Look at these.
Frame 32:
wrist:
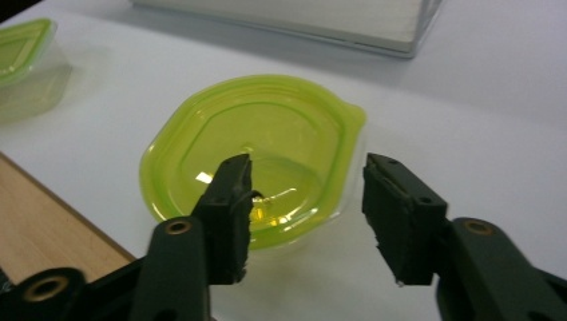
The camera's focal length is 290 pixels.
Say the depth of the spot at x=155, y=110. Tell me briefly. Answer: Close to 27.1 cm.
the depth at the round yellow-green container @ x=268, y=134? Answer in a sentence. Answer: It's 20.9 cm away.
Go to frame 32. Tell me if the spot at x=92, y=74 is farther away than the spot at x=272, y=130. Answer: yes
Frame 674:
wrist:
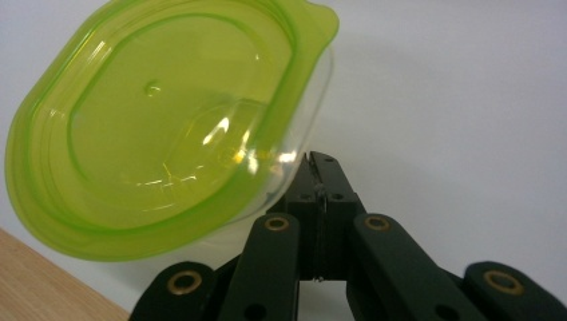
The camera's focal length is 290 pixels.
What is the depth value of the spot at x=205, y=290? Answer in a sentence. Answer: It's 5.4 cm away.
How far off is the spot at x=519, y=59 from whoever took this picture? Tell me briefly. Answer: Close to 13.6 cm.
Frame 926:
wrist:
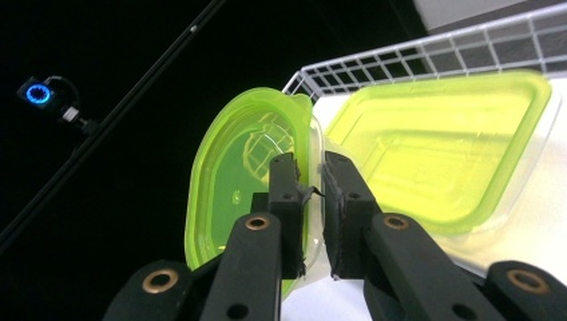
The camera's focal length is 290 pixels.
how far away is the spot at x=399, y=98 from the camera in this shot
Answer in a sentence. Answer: The spot at x=399, y=98 sits about 23.3 cm away.
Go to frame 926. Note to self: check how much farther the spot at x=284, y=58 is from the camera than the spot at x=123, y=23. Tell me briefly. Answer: About 30.6 cm further away.
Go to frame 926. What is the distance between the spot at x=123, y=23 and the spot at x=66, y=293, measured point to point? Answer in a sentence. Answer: That's roughly 96.1 cm.
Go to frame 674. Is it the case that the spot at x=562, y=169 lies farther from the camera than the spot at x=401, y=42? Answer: no
